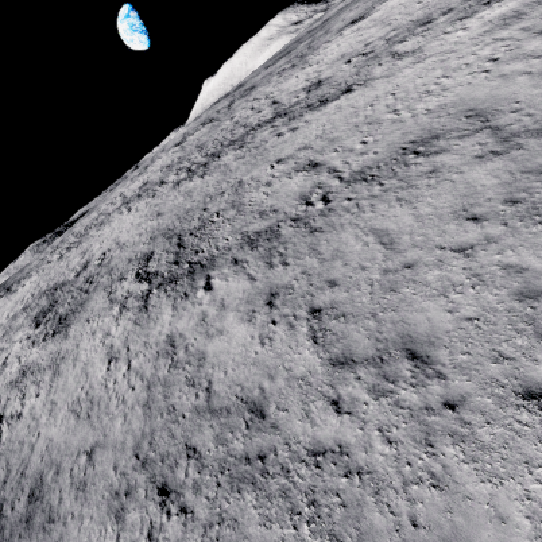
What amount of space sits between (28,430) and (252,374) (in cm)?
1121

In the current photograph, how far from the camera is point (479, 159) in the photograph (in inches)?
492

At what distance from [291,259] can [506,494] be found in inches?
377

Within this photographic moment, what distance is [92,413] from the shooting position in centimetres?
1516

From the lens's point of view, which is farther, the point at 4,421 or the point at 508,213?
the point at 4,421

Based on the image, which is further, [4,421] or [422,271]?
[4,421]

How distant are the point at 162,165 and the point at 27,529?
163ft

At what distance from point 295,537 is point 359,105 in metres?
19.6

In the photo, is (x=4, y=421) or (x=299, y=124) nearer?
(x=4, y=421)

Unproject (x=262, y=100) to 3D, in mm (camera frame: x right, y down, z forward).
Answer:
(-867, -16900, 42361)

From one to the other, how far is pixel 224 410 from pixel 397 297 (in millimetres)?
5266

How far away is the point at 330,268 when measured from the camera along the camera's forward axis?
13016 millimetres

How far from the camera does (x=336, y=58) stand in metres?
33.4

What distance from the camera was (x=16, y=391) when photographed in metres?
21.6

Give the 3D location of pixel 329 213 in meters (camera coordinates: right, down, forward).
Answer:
(2.11, -2.09, 15.53)

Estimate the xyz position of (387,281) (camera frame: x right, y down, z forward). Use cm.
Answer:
(302, 24, 1116)

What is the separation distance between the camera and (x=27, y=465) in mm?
15127

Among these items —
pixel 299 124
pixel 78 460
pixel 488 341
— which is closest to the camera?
pixel 488 341

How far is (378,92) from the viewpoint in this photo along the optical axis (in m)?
21.4

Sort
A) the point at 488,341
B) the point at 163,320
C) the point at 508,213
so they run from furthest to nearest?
the point at 163,320 → the point at 508,213 → the point at 488,341

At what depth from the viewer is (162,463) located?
36.5 ft

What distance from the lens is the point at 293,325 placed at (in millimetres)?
12124

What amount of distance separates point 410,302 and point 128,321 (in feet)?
44.3
